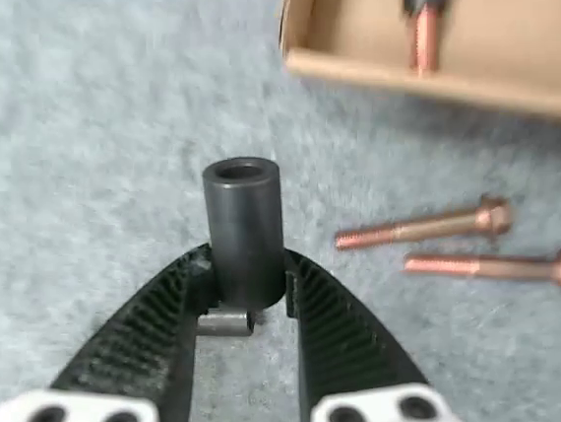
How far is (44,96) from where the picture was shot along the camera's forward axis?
0.223 meters

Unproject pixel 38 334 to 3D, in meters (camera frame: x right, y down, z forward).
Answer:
(-0.135, 0.069, 0.250)

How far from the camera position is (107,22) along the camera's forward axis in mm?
212

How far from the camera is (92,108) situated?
22.1 centimetres

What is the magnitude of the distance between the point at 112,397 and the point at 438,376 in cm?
18.4

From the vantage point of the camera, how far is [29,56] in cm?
22.1

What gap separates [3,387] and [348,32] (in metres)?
0.272

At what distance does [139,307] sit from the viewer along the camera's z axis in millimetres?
107

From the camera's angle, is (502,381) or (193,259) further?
(502,381)

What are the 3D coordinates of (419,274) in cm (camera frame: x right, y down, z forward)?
(6.6, 3.0, 21.4)

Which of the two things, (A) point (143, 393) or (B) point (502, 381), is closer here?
(A) point (143, 393)

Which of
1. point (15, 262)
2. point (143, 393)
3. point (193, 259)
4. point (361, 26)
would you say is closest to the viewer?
point (143, 393)

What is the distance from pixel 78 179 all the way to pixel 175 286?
5.57 inches

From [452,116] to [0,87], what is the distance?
0.222 metres

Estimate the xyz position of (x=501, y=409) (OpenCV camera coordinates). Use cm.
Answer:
(10.6, 9.5, 22.0)

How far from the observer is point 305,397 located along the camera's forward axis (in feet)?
0.287

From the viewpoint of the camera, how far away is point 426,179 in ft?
0.674

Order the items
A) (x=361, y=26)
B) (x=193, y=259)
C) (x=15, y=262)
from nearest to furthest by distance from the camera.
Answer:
(x=193, y=259) → (x=361, y=26) → (x=15, y=262)

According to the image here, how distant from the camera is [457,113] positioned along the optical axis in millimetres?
198

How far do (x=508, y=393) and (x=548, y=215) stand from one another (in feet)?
0.287

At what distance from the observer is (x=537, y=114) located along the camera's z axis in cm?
19.2

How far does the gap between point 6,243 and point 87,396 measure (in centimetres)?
19.9
